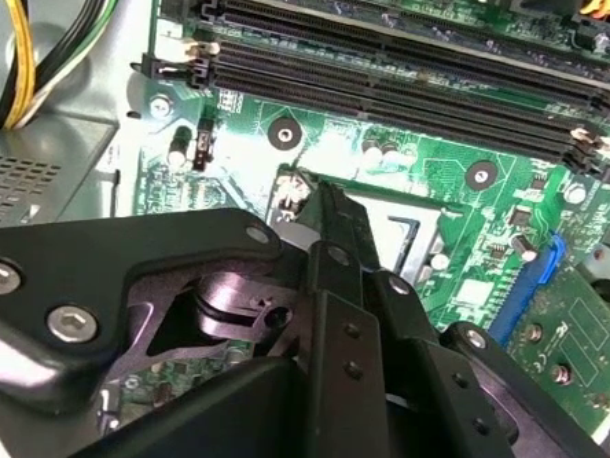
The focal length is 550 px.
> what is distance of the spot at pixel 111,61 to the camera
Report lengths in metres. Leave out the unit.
0.188
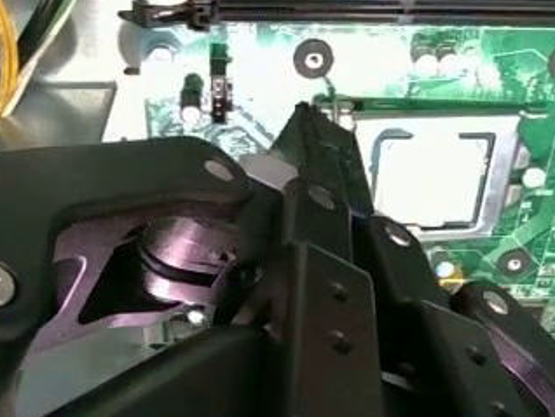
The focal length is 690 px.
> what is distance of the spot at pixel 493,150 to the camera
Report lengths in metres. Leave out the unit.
0.216
